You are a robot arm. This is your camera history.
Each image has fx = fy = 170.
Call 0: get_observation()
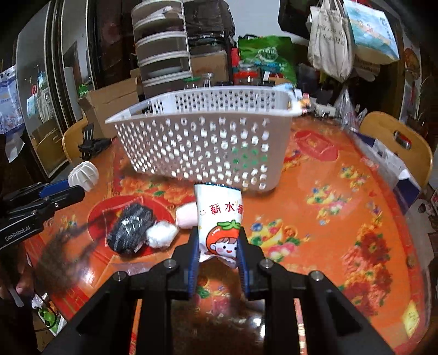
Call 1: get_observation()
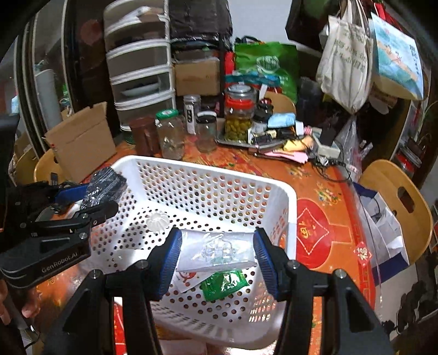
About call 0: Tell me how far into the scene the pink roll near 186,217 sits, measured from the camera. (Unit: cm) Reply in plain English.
From where the picture was taken, the pink roll near 186,217 is about 18.6 cm away.
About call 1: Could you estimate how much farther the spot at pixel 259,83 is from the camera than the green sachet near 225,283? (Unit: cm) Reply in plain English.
The range offset of the spot at pixel 259,83 beyond the green sachet near 225,283 is 57.0 cm.
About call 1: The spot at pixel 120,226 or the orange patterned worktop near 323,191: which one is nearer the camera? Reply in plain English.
Checking the spot at pixel 120,226 against the orange patterned worktop near 323,191, the one with less depth is the spot at pixel 120,226.
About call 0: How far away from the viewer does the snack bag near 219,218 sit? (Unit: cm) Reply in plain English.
The distance from the camera to the snack bag near 219,218 is 11.9 cm.
